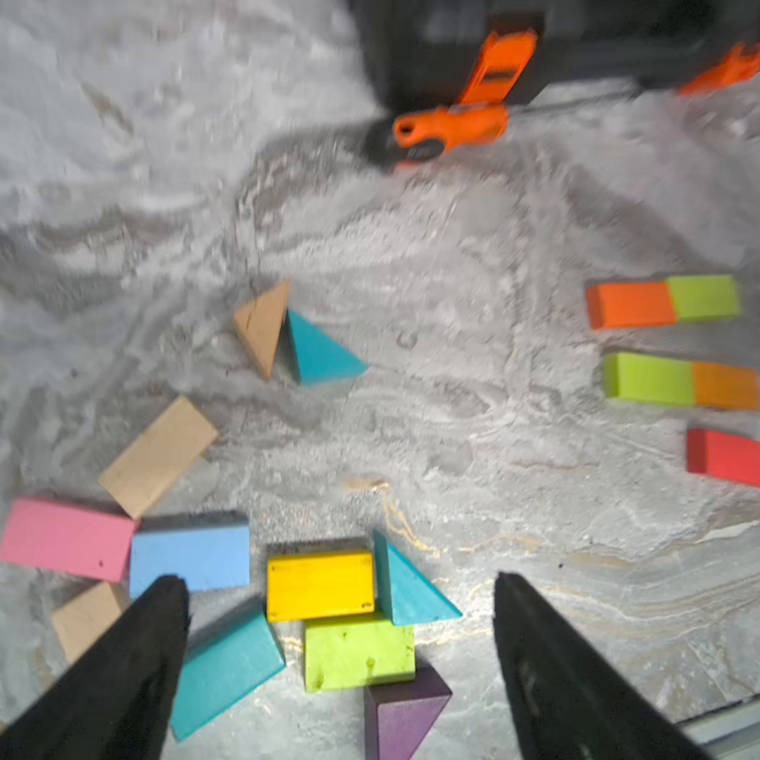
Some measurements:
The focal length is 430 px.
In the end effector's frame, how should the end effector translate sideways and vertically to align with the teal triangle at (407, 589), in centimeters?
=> Aligning the claw with the teal triangle at (407, 589) in the gripper's own frame takes 3.5 centimeters right and 11.8 centimeters down.
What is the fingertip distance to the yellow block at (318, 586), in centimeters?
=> Looks like 15.5 centimeters.
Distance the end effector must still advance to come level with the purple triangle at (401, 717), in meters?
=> About 0.053 meters along the axis.
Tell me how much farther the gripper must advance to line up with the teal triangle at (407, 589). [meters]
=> 0.089 meters.
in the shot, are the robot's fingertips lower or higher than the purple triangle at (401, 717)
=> In the shot, the robot's fingertips appear higher than the purple triangle at (401, 717).
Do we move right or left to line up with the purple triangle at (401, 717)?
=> Should be right.
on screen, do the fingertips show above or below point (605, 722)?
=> The fingertips appear above point (605, 722) in the shot.
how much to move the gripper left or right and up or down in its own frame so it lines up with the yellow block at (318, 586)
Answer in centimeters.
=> The sideways and vertical offset from the gripper's axis to the yellow block at (318, 586) is 1.3 centimeters left and 12.3 centimeters down.
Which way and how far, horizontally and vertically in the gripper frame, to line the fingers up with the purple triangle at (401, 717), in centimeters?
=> To line the gripper up with the purple triangle at (401, 717) in its own frame, it should move 3.0 centimeters right and 16.3 centimeters down.
